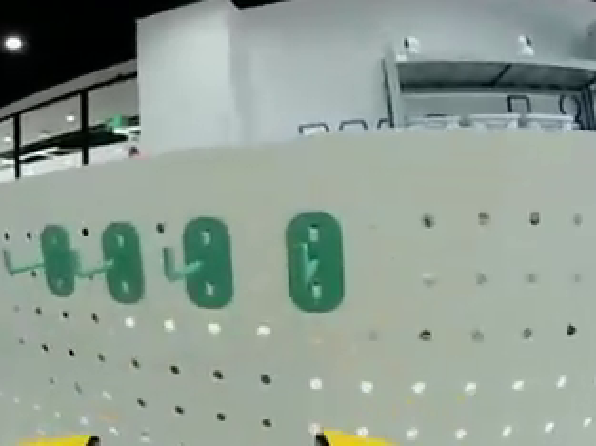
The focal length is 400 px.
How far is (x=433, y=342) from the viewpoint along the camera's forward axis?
172 millimetres

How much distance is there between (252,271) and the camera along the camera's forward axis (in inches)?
7.36

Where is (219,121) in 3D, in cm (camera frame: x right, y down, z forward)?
(-47.5, -64.9, 246.1)

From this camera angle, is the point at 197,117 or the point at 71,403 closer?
the point at 71,403

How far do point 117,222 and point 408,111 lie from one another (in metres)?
2.474

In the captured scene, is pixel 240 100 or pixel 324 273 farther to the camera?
pixel 240 100

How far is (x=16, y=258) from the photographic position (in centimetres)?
22.0

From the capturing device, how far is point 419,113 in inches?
95.09

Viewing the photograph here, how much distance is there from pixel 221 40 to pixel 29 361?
2.580 m

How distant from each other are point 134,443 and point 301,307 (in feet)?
0.472

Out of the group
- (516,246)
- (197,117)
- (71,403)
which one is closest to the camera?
(516,246)

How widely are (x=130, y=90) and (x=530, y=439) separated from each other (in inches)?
149.76

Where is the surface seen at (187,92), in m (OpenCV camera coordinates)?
(-0.695, -0.871, 2.488)

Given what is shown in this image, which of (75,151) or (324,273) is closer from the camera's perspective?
(324,273)

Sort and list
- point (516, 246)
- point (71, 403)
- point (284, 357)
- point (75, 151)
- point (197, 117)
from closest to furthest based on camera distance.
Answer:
point (516, 246) → point (284, 357) → point (71, 403) → point (197, 117) → point (75, 151)

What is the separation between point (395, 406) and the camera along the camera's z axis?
17.7 cm

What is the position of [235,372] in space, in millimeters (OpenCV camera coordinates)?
(-30, 76, 192)

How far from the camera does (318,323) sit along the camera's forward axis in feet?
0.597

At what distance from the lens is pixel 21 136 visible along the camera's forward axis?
11.889 ft

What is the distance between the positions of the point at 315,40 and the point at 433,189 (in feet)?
8.755

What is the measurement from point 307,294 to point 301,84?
2580 millimetres

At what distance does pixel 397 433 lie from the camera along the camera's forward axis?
17.8 cm

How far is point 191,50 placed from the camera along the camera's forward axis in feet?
8.099
